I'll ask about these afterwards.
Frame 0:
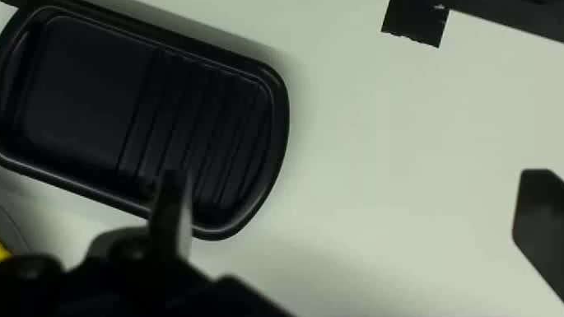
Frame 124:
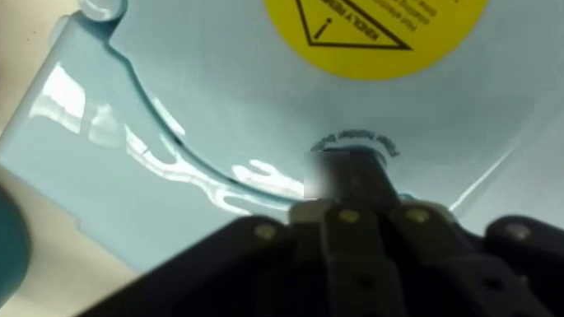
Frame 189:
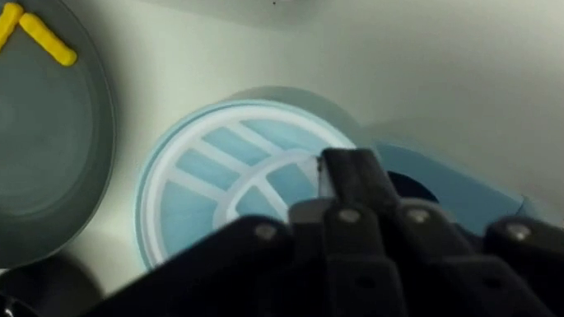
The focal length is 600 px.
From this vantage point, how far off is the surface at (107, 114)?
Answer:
0.461 m
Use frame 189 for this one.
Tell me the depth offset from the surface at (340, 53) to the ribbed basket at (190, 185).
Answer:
-0.146 m
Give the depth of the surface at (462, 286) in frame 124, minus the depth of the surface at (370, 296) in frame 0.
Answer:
-0.436 m
